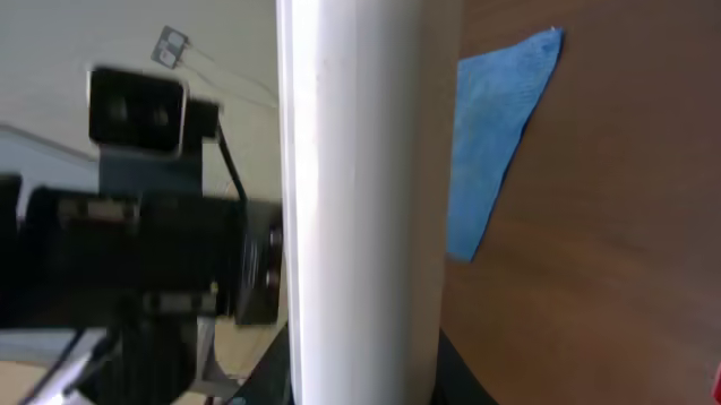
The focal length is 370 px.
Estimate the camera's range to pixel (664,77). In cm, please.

32.6

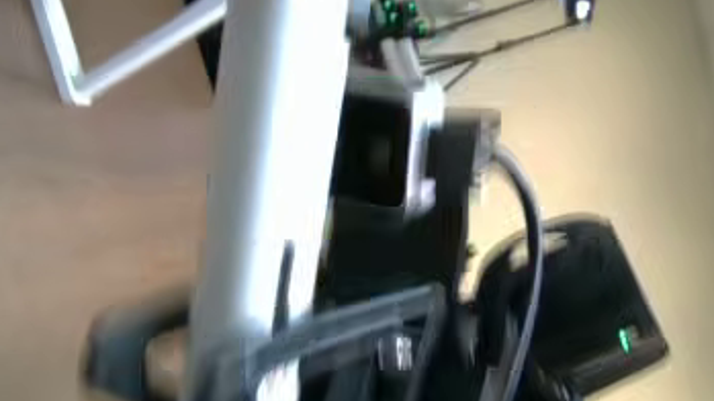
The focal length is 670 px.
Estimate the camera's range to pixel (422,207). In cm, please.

21.9

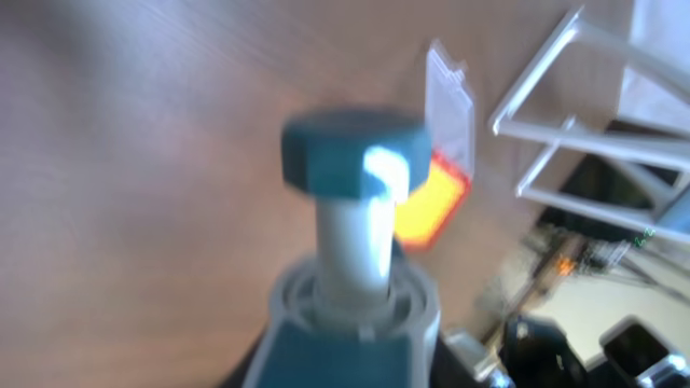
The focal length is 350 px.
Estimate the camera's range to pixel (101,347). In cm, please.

25.7

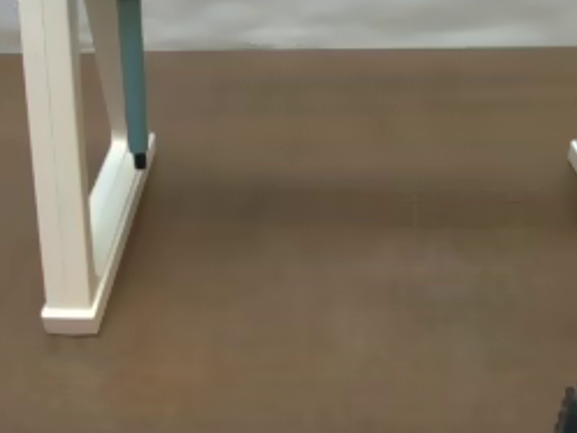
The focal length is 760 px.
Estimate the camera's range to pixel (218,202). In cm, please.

44.5

